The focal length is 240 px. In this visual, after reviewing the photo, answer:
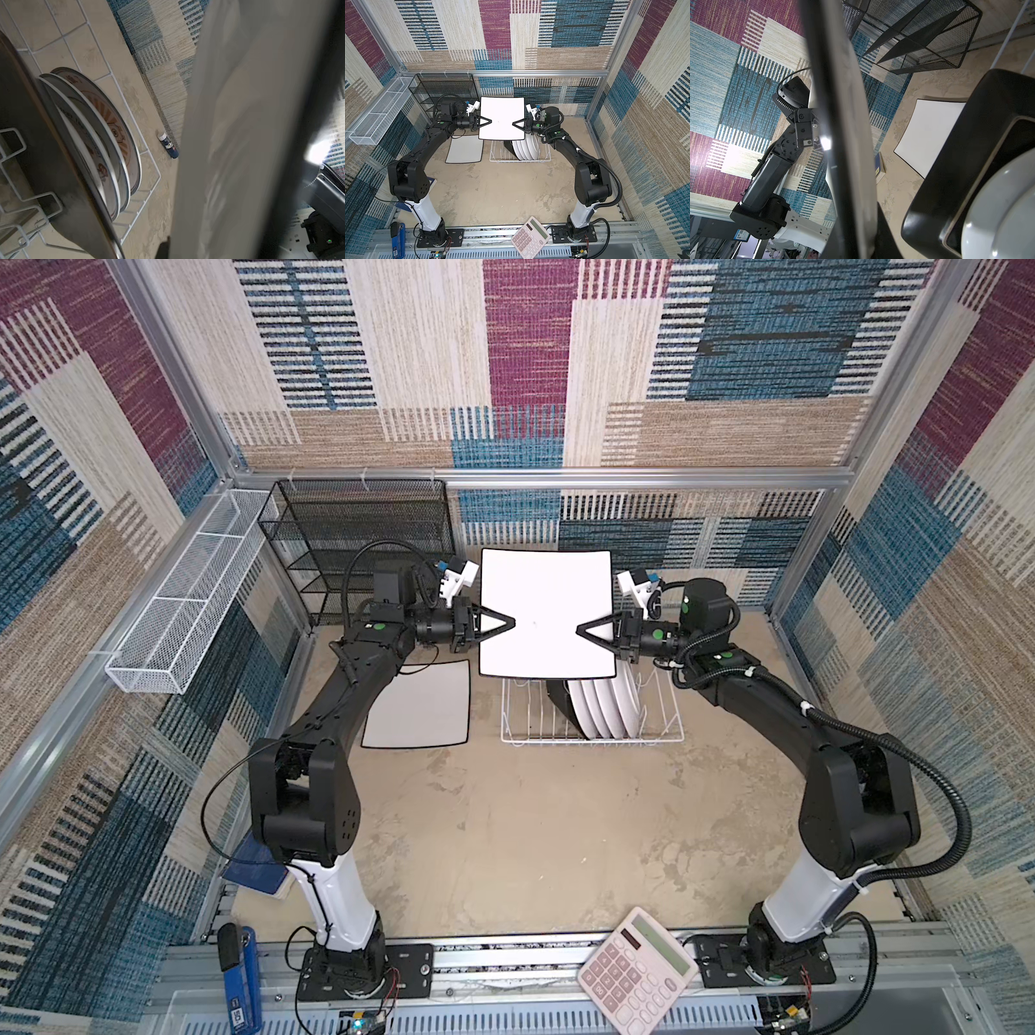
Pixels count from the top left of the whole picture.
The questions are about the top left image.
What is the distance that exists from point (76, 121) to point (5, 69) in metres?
0.070

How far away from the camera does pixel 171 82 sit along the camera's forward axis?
0.796 m

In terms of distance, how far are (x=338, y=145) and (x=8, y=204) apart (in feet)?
2.698

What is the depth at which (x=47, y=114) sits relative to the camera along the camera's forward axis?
0.174 metres

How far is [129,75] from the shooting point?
2.270ft

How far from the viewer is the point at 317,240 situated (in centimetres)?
45.6

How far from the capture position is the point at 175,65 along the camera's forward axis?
30.32 inches

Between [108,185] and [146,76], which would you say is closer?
[108,185]

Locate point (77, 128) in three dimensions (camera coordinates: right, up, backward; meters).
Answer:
(-0.088, 0.001, -0.233)

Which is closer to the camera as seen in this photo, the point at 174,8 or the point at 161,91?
the point at 174,8

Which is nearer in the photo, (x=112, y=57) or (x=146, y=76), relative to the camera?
(x=112, y=57)

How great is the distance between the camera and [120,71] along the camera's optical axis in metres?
0.661

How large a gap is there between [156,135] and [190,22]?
0.335 metres

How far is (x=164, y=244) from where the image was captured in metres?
0.091

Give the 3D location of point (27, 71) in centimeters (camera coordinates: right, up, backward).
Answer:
(-9.8, 3.7, -17.0)

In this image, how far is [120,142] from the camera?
28.2 centimetres
